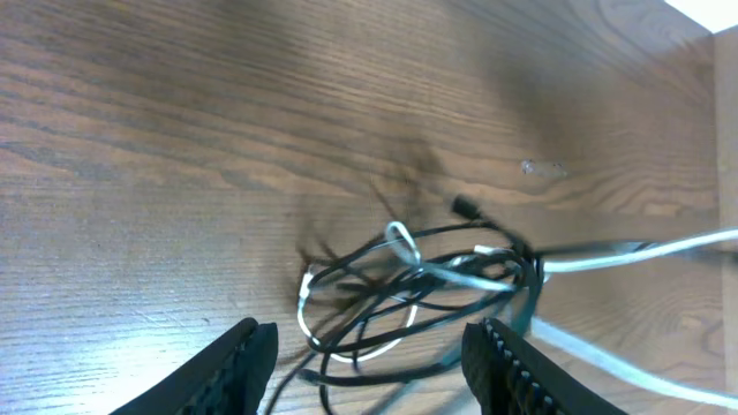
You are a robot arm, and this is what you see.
depth offset point column 165, row 114 relative to point column 241, row 331 - 0.161 m.
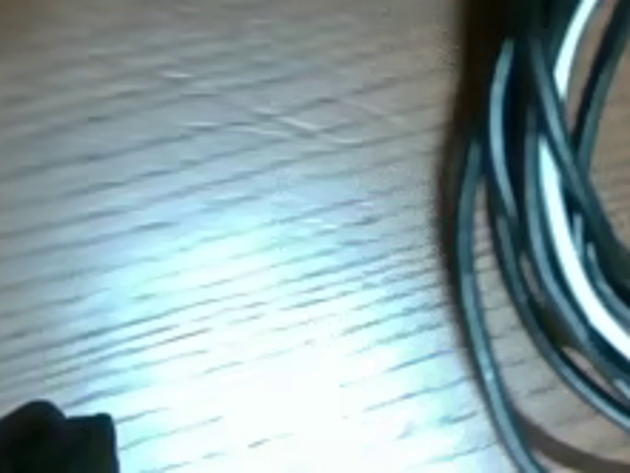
depth offset point column 420, row 397 relative to point column 377, row 15 - 0.031 m.
